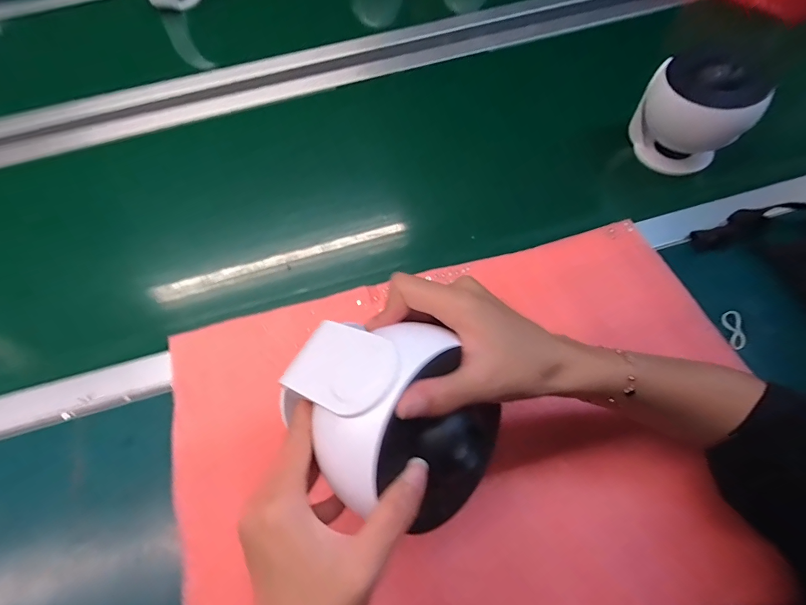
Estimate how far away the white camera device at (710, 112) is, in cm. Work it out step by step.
Edge pixels: (732, 57), (658, 173)
Real span ≈ 16.7 cm
Apparent span = sqrt((732 - 658)^2 + (173 - 57)^2) = 138 px
Focal length ≈ 400 px
Distance = focal length * real span / apparent span = 400 * 16.7 / 138 = 48.4 cm
